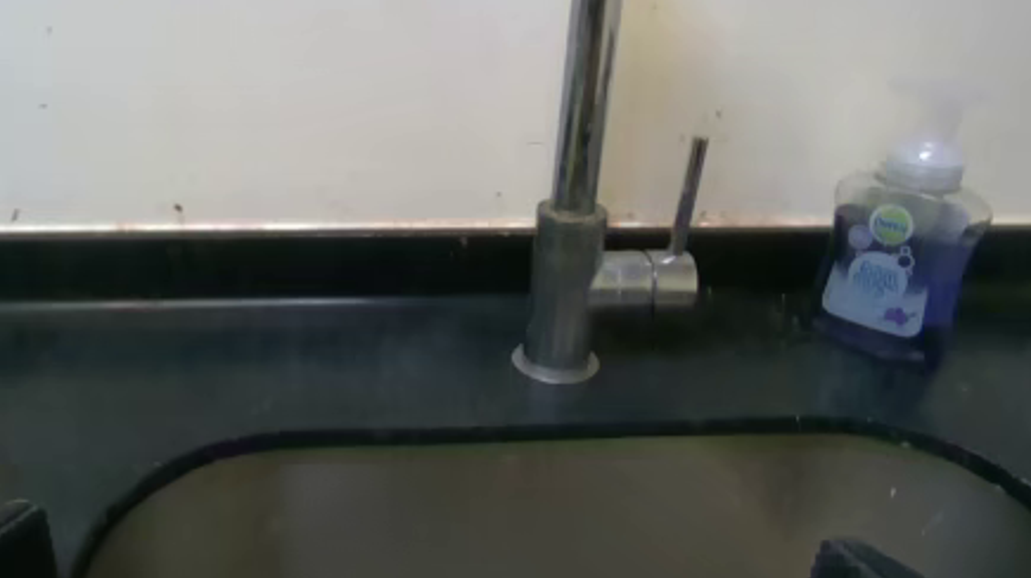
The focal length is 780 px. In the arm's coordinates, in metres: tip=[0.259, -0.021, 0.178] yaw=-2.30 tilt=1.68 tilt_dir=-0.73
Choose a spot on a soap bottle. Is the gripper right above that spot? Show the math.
Soap bottle: pixel (904, 249)
Where the gripper would land: below the picture
Gap right in the picture ≈ 0.230 m
Gap up in the picture ≈ 0.321 m
Picture right, in the arm's axes = (cos(yaw), sin(yaw)) = (cos(-2.30), sin(-2.30)) = (-0.666, -0.746)
Picture up, in the arm's axes = (-sin(yaw), cos(yaw)) = (0.746, -0.666)
Move = gap right × picture right + gap up × picture up = 0.230 × (-0.666, -0.746) + 0.321 × (0.746, -0.666) = (0.086, -0.385) m
Target = tip + move = (0.259, -0.021) + (0.086, -0.385) = (0.345, -0.406) m
Distance to move = √(0.086² + (-0.385)²) = 0.394 m
Lined up (within 0.02 m)? 0.394 ≥ 0.02, so no
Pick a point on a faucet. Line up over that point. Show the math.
Faucet: pixel (586, 95)
Where the gripper would land: below the picture
Gap right in the picture ≈ 0.051 m
Gap up in the picture ≈ 0.296 m
Picture right, in the arm's axes = (cos(yaw), sin(yaw)) = (cos(-2.30), sin(-2.30)) = (-0.666, -0.746)
Picture up, in the arm's axes = (-sin(yaw), cos(yaw)) = (0.746, -0.666)
Move = gap right × picture right + gap up × picture up = 0.051 × (-0.666, -0.746) + 0.296 × (0.746, -0.666) = (0.187, -0.235) m
Target = tip + move = (0.259, -0.021) + (0.187, -0.235) = (0.446, -0.256) m
Distance to move = √(0.187² + (-0.235)²) = 0.300 m
Already lined up (within 0.02 m)? 0.300 ≥ 0.02, so no
